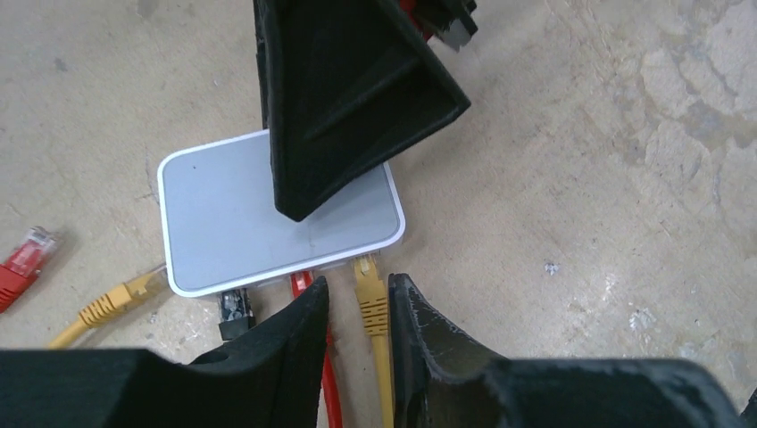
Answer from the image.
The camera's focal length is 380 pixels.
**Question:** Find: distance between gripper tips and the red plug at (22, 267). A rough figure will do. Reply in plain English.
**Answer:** About 16 cm from the red plug at (22, 267).

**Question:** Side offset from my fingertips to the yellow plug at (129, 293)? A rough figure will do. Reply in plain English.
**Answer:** Probably 10 cm left.

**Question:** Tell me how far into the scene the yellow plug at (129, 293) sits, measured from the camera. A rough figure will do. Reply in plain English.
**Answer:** It's roughly 17 cm from the lens.

